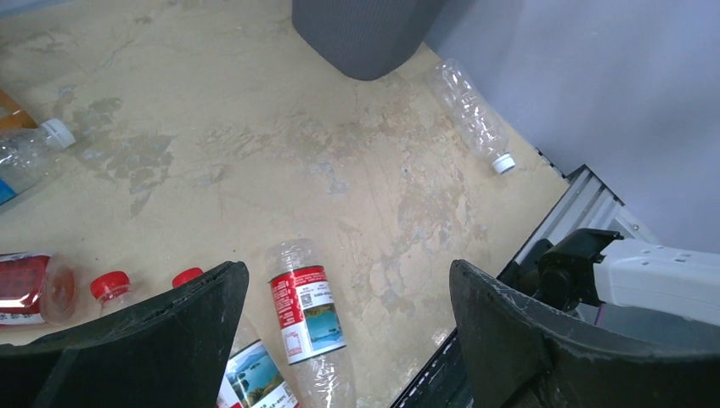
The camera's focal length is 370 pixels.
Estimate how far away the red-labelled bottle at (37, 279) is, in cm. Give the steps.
True size ≈ 6.3 cm
Opposite edges: (37, 252), (37, 323)
Size in the image = 323 - 252 = 71 px
Distance from the camera = focal length · true size / size in the image = 370 · 6.3 / 71 = 32.8 cm
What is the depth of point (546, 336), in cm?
7.4
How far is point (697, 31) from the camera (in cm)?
46.9
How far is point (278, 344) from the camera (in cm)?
41.3
